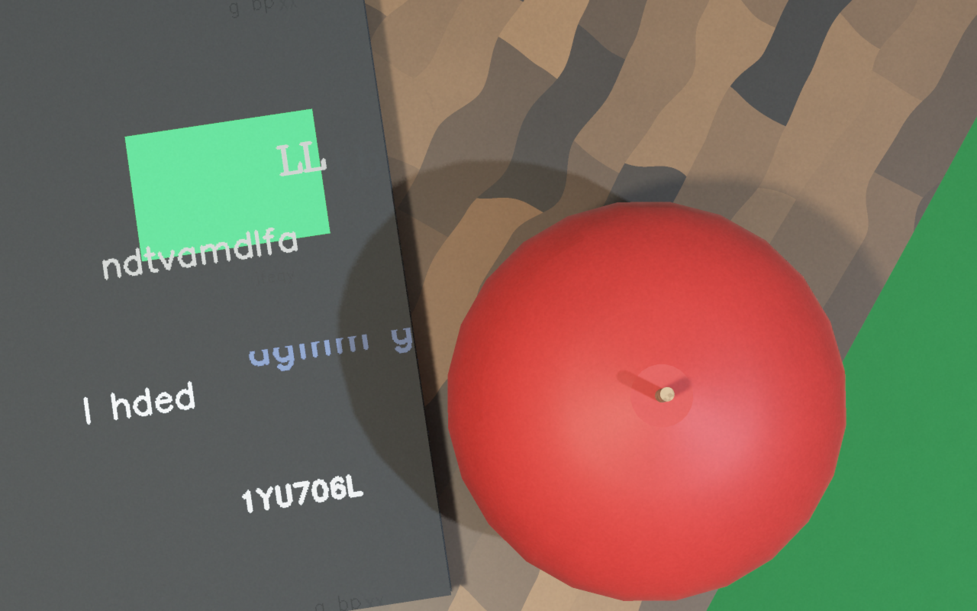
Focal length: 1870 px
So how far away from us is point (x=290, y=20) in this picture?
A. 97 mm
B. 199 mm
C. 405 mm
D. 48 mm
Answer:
C. 405 mm
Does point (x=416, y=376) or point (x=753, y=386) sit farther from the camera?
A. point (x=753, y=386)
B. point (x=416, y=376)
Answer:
B. point (x=416, y=376)
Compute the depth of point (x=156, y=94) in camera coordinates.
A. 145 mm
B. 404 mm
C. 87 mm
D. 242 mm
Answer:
B. 404 mm
